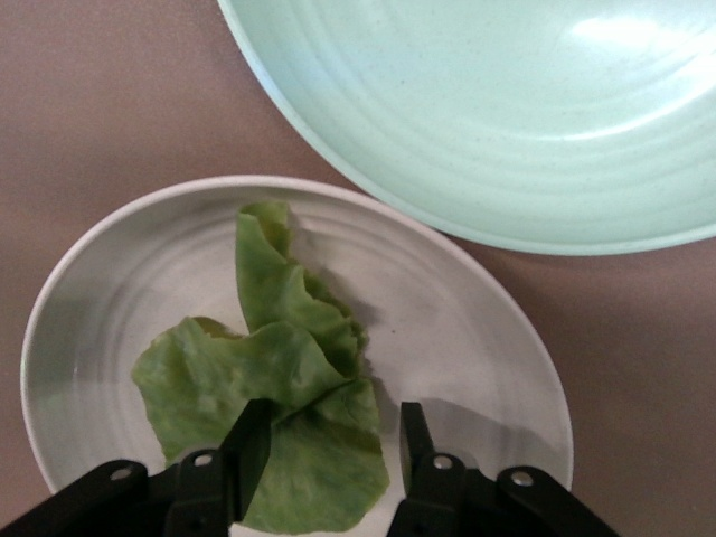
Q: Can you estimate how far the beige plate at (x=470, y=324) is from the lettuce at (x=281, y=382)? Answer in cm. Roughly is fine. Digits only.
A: 7
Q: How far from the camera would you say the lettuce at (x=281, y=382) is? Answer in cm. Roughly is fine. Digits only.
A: 15
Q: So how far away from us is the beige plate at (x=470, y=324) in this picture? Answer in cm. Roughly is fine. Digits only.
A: 15
